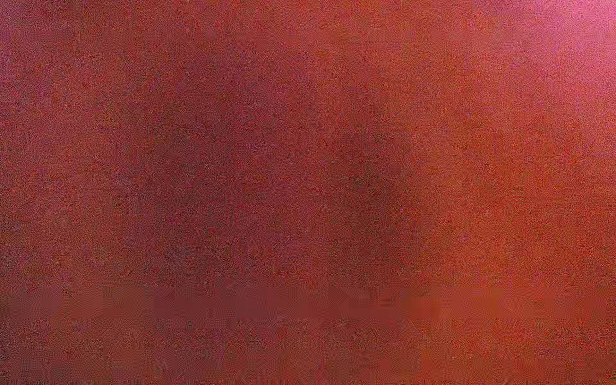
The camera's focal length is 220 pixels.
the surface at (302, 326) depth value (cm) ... 2.9
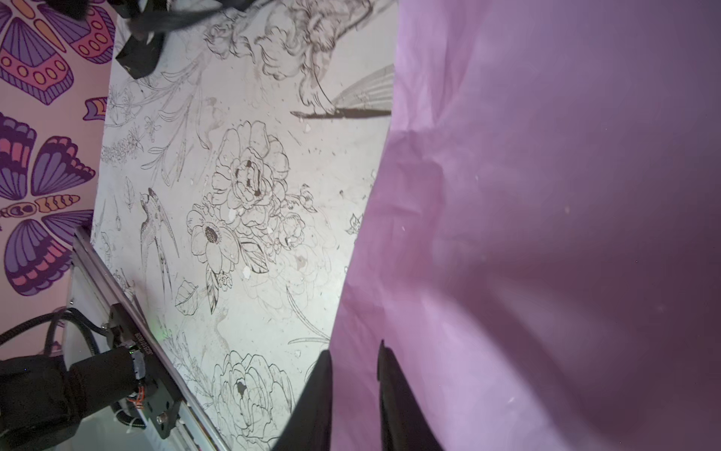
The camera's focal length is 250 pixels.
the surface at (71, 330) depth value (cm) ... 51.9
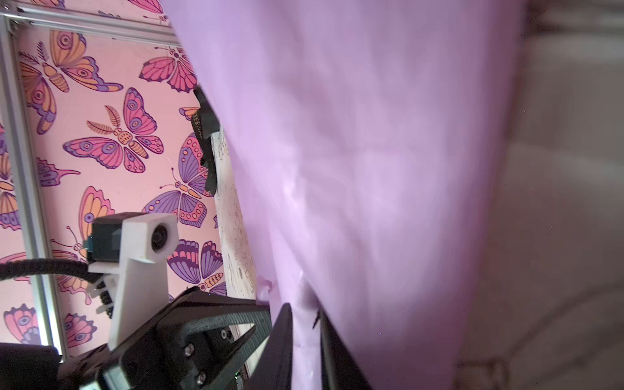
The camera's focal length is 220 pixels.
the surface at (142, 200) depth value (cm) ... 60.2
